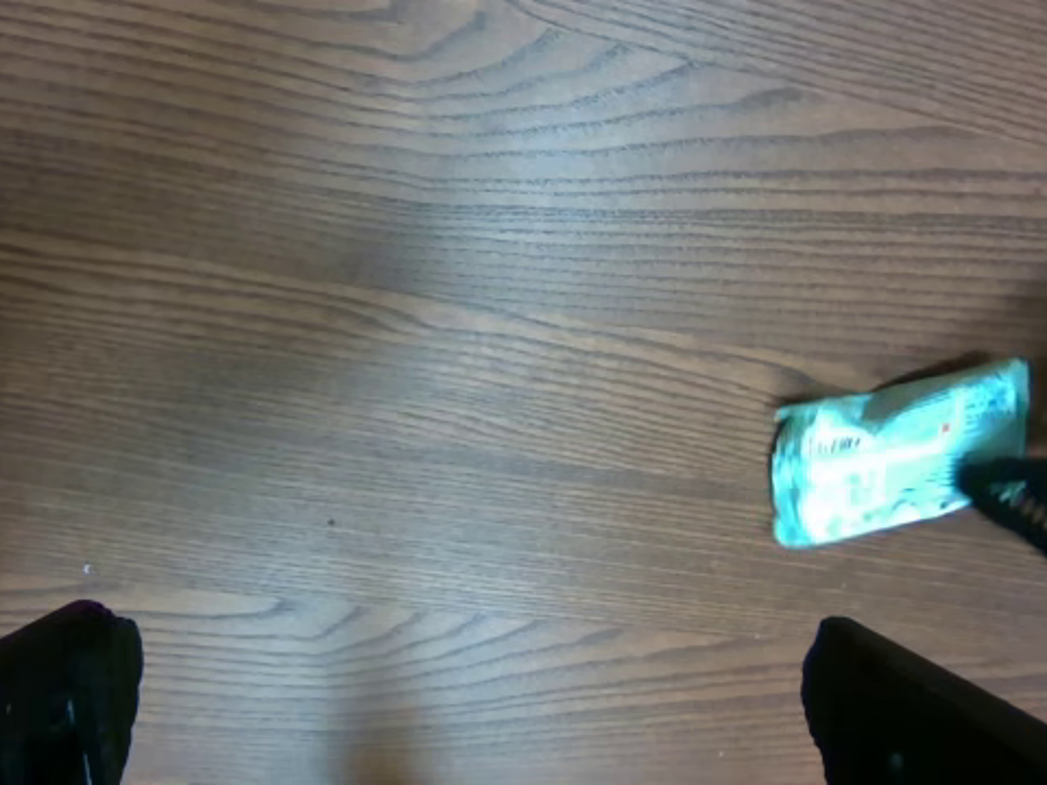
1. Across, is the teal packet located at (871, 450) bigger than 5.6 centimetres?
Yes.
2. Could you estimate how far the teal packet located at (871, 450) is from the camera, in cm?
Estimated at 34.7 centimetres.
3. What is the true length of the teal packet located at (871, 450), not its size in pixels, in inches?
Estimated 5.0 inches.
